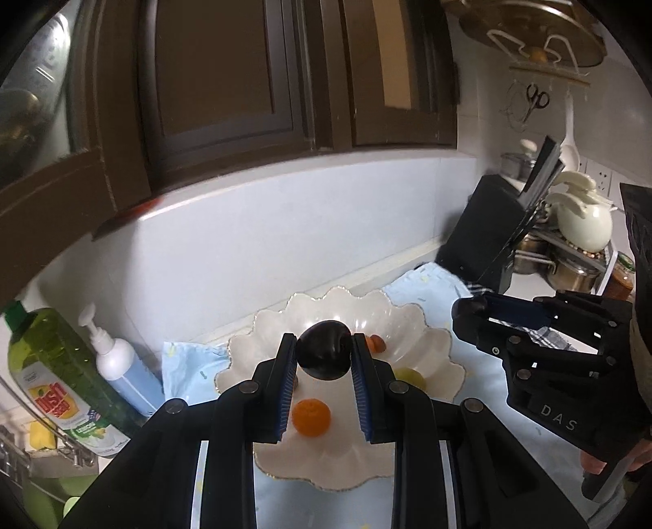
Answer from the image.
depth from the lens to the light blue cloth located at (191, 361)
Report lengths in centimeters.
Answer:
It's 30.8 centimeters away.
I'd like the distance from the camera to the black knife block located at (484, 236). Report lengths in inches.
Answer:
Depth: 15.4 inches.
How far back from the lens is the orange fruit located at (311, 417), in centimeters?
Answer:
23.9 centimeters or so.
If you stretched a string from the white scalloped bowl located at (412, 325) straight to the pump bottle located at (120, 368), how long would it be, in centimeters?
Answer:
About 38.0 centimeters.
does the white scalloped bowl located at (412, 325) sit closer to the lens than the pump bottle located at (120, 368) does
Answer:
Nope.
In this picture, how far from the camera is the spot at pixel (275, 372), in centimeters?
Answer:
8.9 centimeters from the camera.
